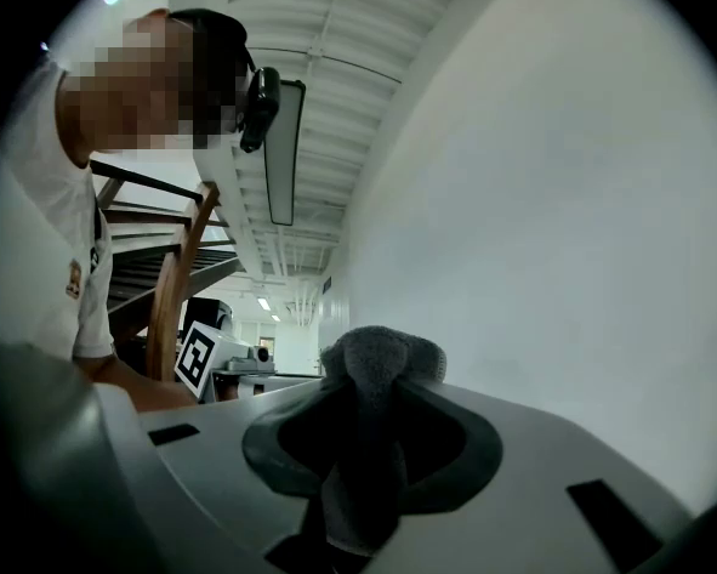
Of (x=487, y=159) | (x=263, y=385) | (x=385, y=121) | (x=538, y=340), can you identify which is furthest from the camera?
(x=385, y=121)

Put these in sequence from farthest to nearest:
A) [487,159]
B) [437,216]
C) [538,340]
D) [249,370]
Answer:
[437,216] > [487,159] > [538,340] > [249,370]

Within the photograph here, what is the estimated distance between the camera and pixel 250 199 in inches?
65.58

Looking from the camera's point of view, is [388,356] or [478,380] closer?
[388,356]

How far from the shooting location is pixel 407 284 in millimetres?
584

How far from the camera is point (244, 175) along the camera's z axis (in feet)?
4.543

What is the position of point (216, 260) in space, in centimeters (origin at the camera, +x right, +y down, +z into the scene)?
(-179.0, -32.9, 200.0)

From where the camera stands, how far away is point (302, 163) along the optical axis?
1306mm

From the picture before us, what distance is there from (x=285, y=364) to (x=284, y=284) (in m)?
3.005

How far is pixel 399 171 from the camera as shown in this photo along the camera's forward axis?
682 mm

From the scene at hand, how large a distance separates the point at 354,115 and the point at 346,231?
0.909 meters

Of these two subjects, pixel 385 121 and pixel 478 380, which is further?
pixel 385 121

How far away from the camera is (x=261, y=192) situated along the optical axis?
1.594 metres

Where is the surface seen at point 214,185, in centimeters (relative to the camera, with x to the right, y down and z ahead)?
(-117.2, -80.8, 115.8)

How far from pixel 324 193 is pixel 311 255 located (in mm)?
1054

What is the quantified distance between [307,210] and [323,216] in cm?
17.9

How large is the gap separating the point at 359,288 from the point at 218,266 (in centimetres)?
169.6

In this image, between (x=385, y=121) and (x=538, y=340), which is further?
(x=385, y=121)

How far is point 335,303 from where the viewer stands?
1546 millimetres

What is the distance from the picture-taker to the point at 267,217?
1933 millimetres

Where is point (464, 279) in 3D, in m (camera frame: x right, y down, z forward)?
(0.227, -0.016, 0.358)

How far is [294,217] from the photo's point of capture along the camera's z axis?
173.5 cm
